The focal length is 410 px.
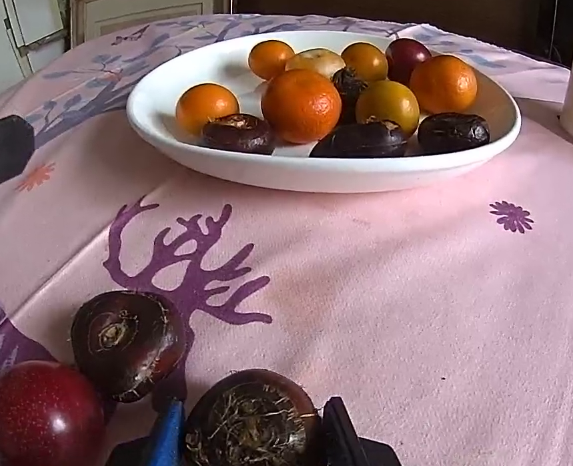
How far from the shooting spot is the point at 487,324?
5.78 inches

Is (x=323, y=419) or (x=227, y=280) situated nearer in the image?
(x=323, y=419)

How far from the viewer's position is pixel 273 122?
226 millimetres

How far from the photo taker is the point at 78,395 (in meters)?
0.103

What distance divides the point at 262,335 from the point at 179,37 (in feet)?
1.543

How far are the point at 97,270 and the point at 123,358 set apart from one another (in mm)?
75

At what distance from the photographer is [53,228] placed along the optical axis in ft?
0.675

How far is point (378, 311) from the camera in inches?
6.09

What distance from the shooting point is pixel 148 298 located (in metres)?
0.137

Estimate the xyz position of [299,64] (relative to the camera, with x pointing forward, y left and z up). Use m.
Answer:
(0.274, -0.010, 0.120)

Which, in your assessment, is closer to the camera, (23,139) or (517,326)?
(23,139)

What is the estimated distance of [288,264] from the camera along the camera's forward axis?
17.4 cm

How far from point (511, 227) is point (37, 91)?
484mm

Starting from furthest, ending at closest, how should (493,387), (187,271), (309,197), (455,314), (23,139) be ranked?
1. (309,197)
2. (187,271)
3. (455,314)
4. (493,387)
5. (23,139)

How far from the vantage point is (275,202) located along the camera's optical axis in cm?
20.8

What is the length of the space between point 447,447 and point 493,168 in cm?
17.9

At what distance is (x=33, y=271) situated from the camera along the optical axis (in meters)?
0.181

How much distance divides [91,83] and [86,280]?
12.66 inches

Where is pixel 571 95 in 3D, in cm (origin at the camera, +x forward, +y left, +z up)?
(26.4, -23.2, 12.3)

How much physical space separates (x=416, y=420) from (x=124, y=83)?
0.396m

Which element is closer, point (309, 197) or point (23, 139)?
point (23, 139)

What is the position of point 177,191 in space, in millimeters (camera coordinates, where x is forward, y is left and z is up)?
(219, 59, 24)

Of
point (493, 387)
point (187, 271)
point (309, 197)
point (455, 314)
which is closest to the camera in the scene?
point (493, 387)
